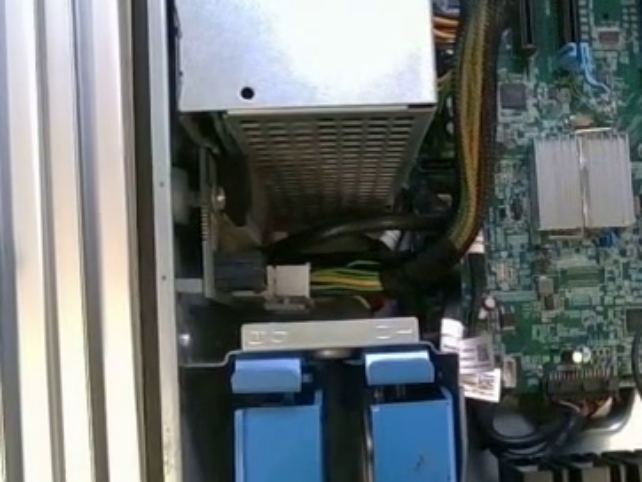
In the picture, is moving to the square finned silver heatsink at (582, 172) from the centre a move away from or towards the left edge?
away from
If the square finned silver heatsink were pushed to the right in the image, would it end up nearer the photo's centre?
no
